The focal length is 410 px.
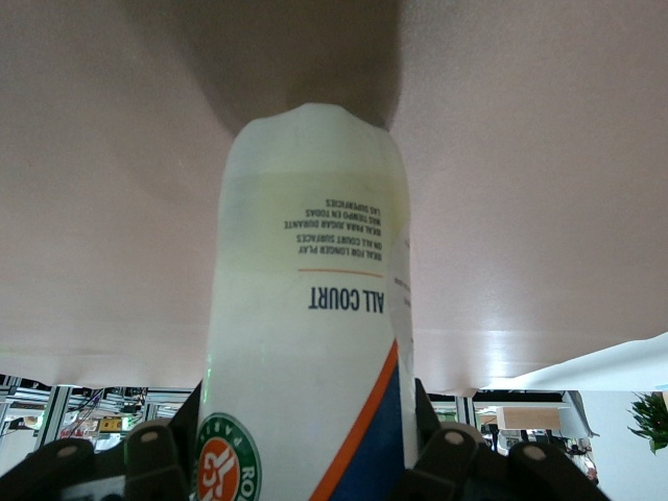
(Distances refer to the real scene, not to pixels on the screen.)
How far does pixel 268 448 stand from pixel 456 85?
13.8 centimetres

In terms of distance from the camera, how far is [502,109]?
160 mm

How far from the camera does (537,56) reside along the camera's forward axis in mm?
139

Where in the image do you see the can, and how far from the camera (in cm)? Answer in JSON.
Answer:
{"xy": [308, 344], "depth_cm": 11.2}

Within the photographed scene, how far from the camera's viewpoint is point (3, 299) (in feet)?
1.30

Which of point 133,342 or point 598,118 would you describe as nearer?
point 598,118

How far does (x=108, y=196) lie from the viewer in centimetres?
22.4

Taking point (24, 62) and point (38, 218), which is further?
point (38, 218)

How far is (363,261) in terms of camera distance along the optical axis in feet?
0.40

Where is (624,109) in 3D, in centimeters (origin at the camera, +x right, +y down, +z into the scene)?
(11.4, -5.8, 16.0)

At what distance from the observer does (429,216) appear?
0.24 meters

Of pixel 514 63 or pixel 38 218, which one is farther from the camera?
pixel 38 218

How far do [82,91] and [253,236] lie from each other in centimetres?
9.7

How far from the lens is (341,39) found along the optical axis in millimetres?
134

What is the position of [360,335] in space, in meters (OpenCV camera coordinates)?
(0.007, 0.023, 0.116)

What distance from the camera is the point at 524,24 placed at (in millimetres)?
128

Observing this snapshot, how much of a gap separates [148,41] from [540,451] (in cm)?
17.2

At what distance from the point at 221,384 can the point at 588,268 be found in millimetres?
298
